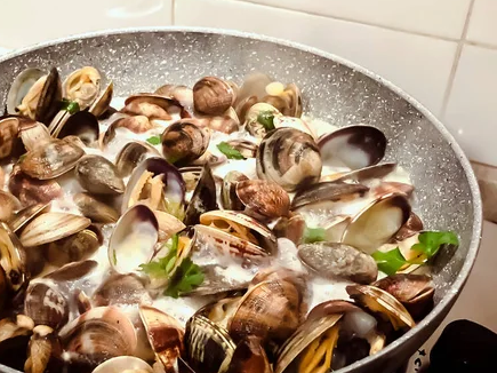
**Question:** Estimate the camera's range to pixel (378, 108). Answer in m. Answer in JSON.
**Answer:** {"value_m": 0.572}

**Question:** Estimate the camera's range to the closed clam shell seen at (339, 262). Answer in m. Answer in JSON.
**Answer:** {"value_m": 0.483}

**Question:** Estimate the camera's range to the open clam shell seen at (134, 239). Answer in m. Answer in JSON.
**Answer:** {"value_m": 0.494}

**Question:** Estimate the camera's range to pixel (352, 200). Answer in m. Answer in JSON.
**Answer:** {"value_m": 0.527}

